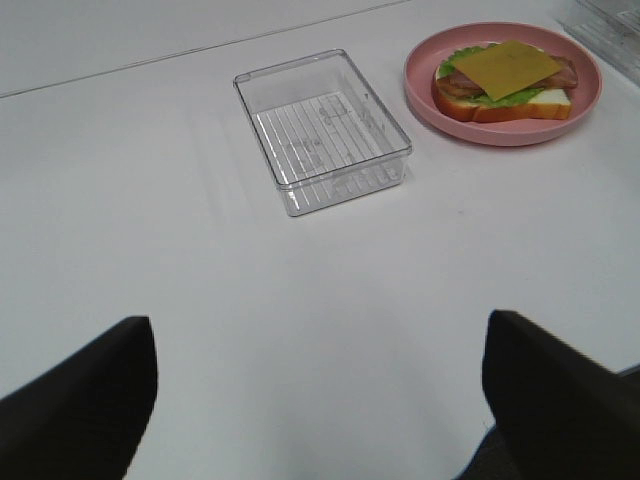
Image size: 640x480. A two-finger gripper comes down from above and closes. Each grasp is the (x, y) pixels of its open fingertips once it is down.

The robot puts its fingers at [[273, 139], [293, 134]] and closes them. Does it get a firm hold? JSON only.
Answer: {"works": false, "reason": "misses"}

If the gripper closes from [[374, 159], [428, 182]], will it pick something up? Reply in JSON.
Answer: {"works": true}

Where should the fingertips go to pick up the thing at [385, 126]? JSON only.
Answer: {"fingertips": [[353, 126], [399, 117]]}

